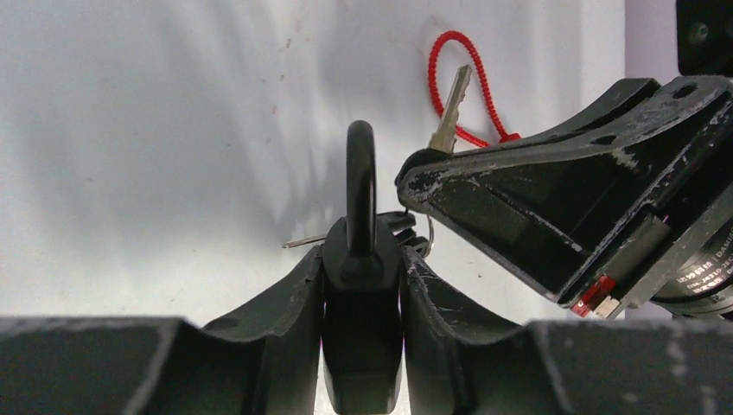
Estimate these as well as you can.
> How do the black padlock seen at (361, 294) and pixel (545, 280) compare, which is closer to the camera?
A: the black padlock seen at (361, 294)
B: pixel (545, 280)
A
> Which lies at the greater depth: pixel (485, 34) or pixel (151, 238)?
A: pixel (151, 238)
B: pixel (485, 34)
B
> Report the depth value at pixel (562, 170).
A: 0.14 metres
B: 0.21 metres
C: 0.30 metres
A
> Please tell me the depth of pixel (73, 303) as seen from the camera.
A: 0.07 metres
B: 0.12 metres
B
> What is the distance between the camera and pixel (713, 218)?
A: 0.04 metres
B: 0.07 metres
C: 0.13 metres
D: 0.26 metres
C
